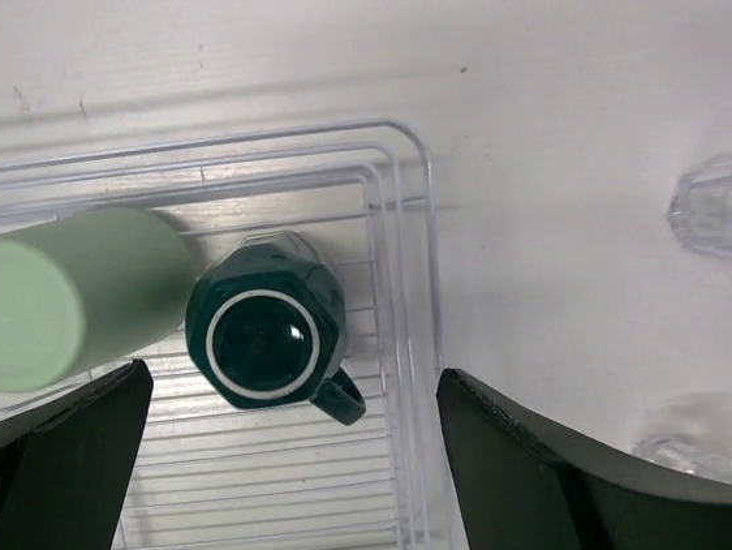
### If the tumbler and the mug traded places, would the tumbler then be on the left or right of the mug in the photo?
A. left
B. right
B

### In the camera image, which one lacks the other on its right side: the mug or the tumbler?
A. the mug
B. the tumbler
A

